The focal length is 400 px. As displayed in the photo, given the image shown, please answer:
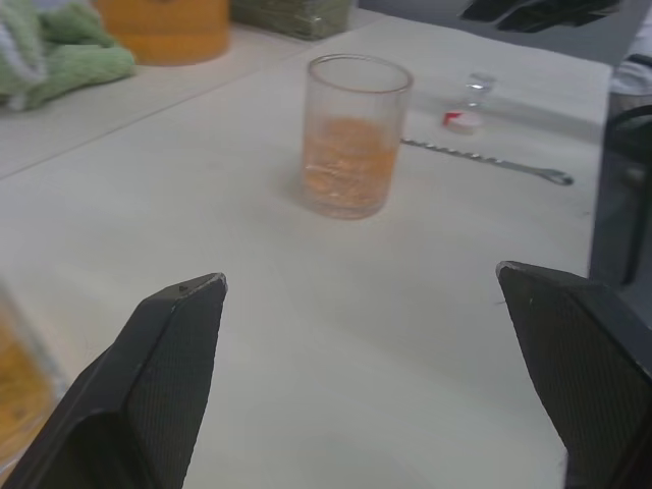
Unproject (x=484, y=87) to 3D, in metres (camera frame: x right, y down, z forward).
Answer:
(0.184, -0.176, 0.457)

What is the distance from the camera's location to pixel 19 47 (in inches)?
13.38

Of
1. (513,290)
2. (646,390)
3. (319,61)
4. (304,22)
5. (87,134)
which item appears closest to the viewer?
(646,390)

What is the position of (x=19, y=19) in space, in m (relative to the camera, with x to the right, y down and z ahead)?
(-0.261, -0.190, 0.345)

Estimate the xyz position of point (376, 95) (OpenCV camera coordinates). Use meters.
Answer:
(0.030, -0.084, 0.232)

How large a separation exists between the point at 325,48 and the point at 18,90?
0.39 m

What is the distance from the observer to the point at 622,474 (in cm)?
6.1

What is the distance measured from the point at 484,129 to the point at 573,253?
7.51 inches

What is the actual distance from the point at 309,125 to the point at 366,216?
7.4cm

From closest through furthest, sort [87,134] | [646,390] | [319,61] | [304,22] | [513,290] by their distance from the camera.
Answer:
[646,390]
[513,290]
[319,61]
[87,134]
[304,22]

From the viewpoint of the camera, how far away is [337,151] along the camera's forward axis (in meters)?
0.25

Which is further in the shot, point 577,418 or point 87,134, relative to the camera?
point 87,134

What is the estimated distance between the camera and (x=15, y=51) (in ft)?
1.11

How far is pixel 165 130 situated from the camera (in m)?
0.37

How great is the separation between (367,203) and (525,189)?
15.7cm

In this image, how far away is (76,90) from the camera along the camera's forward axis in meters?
0.42

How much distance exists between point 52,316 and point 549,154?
1.411ft

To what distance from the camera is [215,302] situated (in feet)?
0.30

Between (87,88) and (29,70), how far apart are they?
0.270ft

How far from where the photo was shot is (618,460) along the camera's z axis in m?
0.06

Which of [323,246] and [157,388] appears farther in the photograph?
[323,246]

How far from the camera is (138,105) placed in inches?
16.07

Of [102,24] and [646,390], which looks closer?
[646,390]
